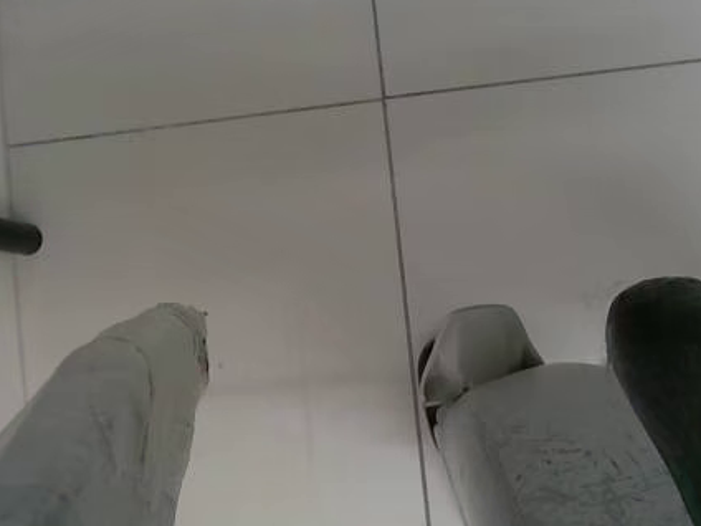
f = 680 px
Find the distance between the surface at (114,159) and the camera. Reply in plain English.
I'd say 62.6 cm.

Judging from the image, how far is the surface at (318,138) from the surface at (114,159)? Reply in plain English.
About 18.8 cm apart.

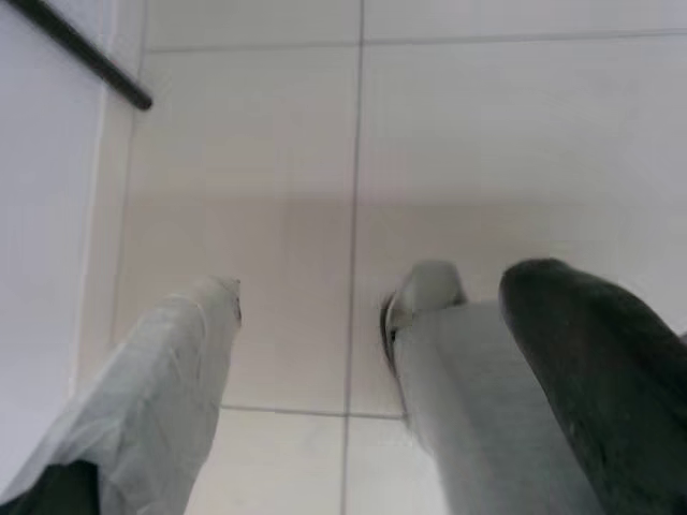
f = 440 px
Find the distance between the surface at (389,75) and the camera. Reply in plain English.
I'd say 64.8 cm.

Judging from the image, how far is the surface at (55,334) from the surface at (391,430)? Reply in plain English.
About 45.6 cm apart.

